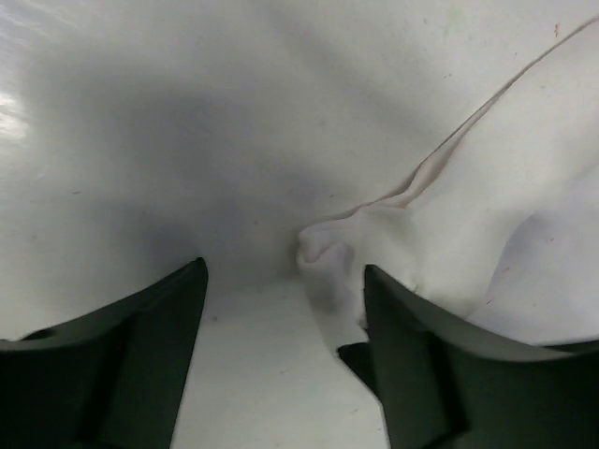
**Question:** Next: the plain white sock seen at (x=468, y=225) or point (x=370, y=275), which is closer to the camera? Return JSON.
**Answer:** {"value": "point (x=370, y=275)"}

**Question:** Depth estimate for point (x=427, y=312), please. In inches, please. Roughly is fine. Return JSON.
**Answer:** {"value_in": 4}

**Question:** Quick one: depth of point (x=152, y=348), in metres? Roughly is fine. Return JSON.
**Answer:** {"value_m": 0.09}

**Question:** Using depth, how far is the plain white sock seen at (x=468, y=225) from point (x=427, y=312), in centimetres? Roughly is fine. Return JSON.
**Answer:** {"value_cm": 14}

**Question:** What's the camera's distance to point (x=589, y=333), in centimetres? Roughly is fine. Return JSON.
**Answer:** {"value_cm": 38}

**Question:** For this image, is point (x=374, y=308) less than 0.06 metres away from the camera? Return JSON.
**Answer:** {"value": false}

